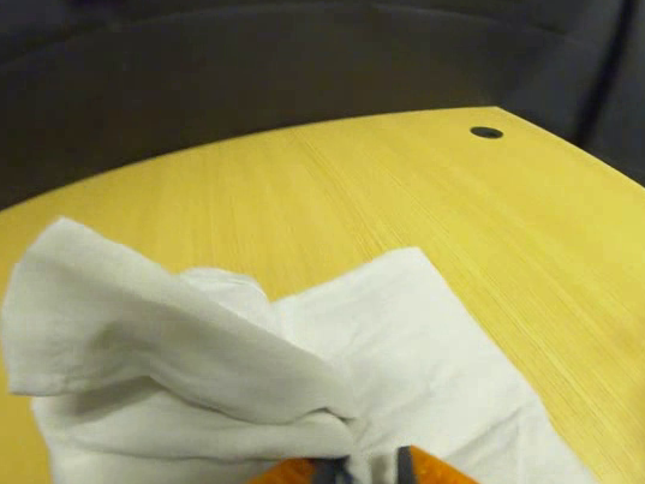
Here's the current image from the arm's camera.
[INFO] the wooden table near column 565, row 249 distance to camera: 29.4 cm
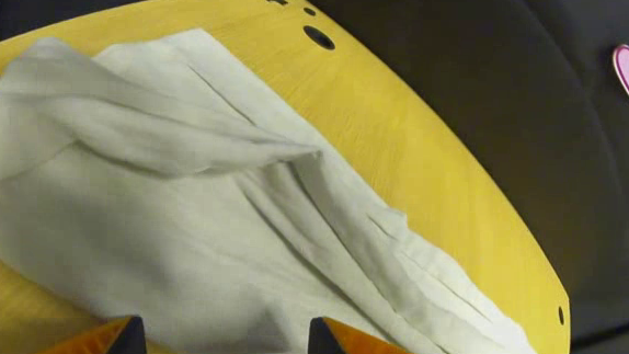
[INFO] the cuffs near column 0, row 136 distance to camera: 11.5 cm
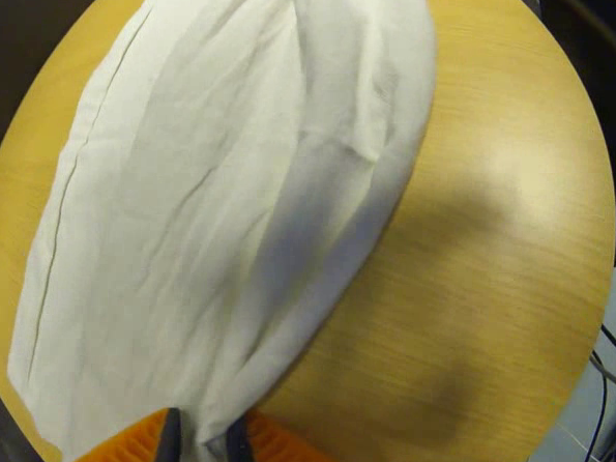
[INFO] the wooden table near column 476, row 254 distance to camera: 11.1 cm
